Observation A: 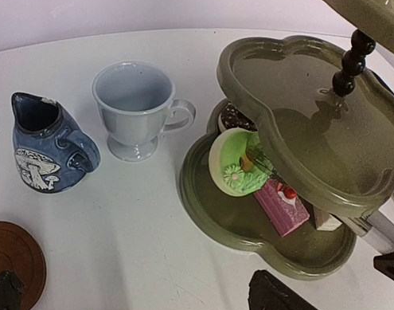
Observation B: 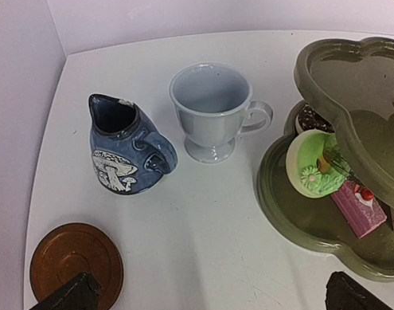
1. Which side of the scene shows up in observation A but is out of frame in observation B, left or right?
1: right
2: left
1
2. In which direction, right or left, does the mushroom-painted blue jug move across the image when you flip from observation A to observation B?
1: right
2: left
1
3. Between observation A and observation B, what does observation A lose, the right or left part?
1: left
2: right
1
